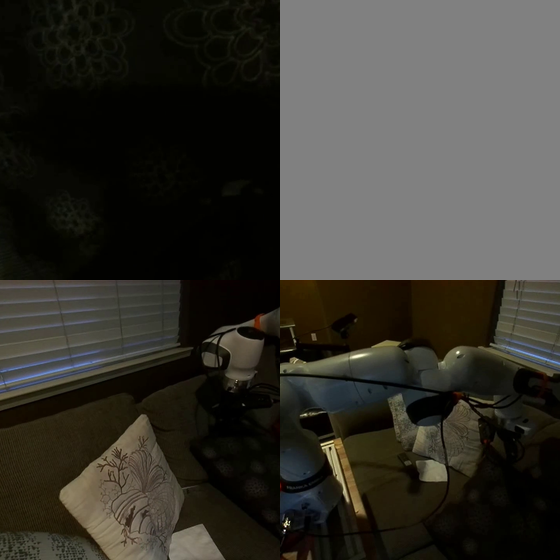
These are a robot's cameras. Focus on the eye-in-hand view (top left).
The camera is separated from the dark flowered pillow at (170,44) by 19.5 centimeters.
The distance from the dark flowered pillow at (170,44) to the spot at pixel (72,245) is 16.8 centimeters.
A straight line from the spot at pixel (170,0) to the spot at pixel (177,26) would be 1.3 centimeters long.
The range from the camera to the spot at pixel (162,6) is 19.2 centimeters.
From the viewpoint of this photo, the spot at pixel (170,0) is 19.0 centimeters away.
